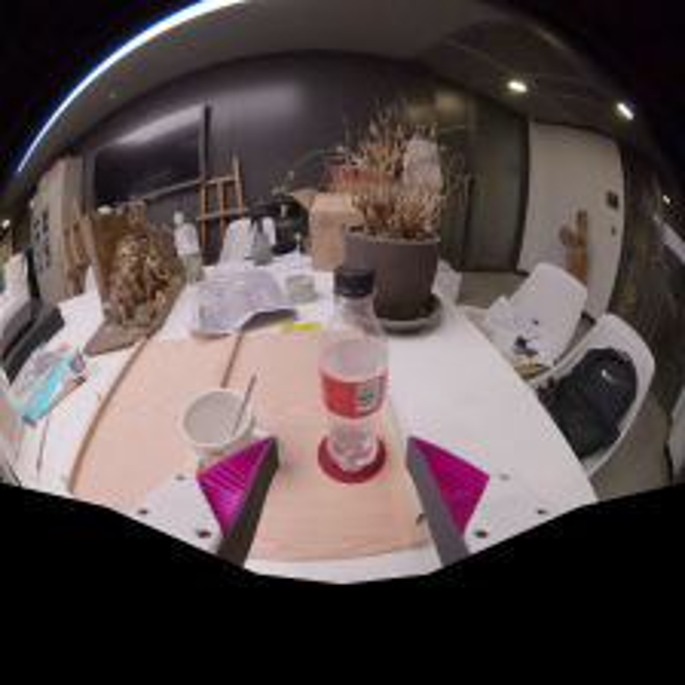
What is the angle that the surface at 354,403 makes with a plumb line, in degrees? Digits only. 1
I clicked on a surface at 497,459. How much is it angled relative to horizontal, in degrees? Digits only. 0
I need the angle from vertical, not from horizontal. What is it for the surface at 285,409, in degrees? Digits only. 89
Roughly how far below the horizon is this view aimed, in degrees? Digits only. 35
